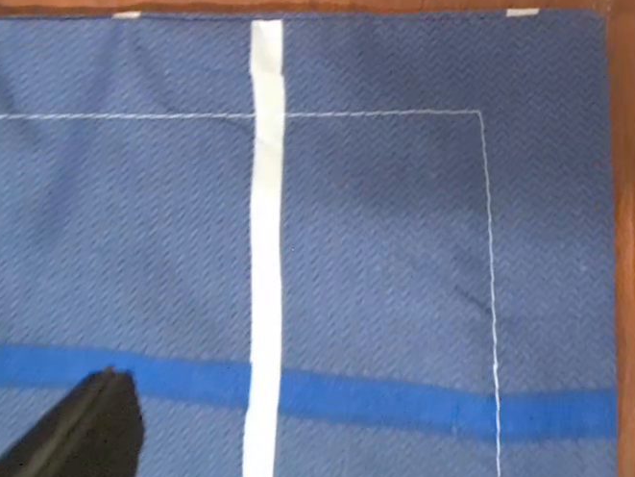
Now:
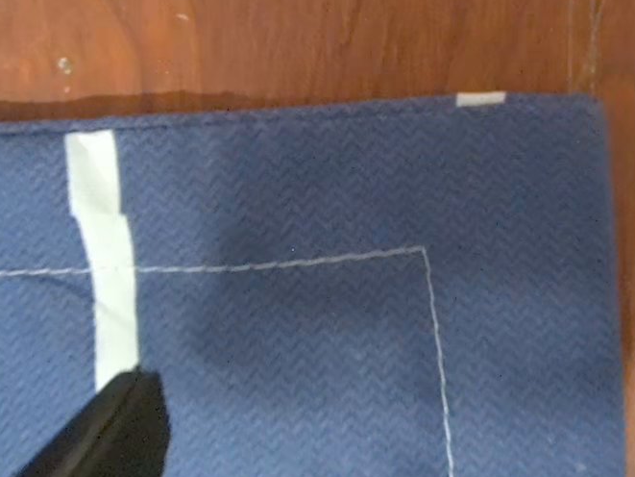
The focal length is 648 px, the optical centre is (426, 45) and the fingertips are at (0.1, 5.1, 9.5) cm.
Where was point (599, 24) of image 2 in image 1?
out of view
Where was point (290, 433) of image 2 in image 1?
[383, 225]
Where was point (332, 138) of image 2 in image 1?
[423, 33]
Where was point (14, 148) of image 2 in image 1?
[218, 27]
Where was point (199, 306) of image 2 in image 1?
[327, 138]
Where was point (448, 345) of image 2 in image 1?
[493, 178]
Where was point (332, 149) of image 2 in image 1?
[423, 40]
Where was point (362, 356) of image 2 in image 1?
[435, 176]
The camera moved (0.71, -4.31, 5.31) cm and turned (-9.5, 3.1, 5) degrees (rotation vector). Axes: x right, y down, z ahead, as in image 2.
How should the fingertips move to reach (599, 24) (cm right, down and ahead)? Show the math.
Match in image 1: out of view, so can't triangulate
Depth by eye ~ 10.8 cm
Right of the camera = (x - centre x) * depth / focal length = (599 - 426) * 10.8 / 648 = 2.9 cm
Down from the camera = (y - centre y) * depth / focal length = (24 - 45) * 10.8 / 648 = -0.4 cm
From the fingertips = (right, down, depth) - fingertips = (2.9, -0.4, 10.8) - (0.1, 5.1, 9.5) = (2.8, -5.5, 1.3) cm
Is that point where the fingertips would close? no
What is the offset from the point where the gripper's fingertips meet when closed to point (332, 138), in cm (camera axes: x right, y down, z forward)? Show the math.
Match in image 1: (423, 33)
Lens distortion: small
Without the rotation = (423, 33) rotated by (9.5, -3.1, -5) degrees = (382, -74)
Shift in y = -74 - 138 = -212 px
Pixels from centre = -74 - 45 = -119 px
Depth = (focal length * move down - pixels from centre * move ahead) / shift = (648 * (-4.31) - (-119) * 5.31) / (-212) = (-2792.88 - (-631.89)) / (-212) = -2160.99 / (-212) = 10.2 cm
Right of the camera = (x - centre x) * depth / focal length = (332 - 426) * 10.2 / 648 = -1.5 cm
Down from the camera = (y - centre y) * depth / focal length = (138 - 45) * 10.2 / 648 = 1.5 cm
From the fingertips = (right, down, depth) - fingertips = (-1.5, 1.5, 10.2) - (0.1, 5.1, 9.5) = (-1.6, -3.6, 0.7) cm
Is that point where the fingertips would close? no
